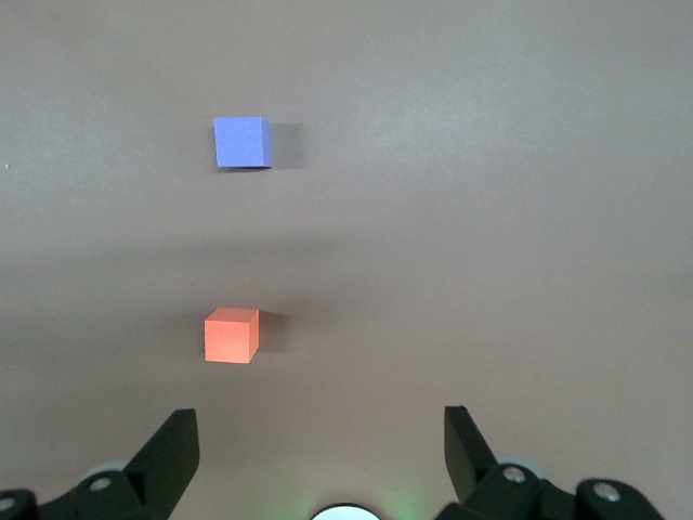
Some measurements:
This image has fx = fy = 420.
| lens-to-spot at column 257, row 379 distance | 661 mm |
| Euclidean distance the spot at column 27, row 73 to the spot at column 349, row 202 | 471 mm |
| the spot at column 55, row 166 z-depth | 593 mm |
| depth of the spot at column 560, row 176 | 584 mm |
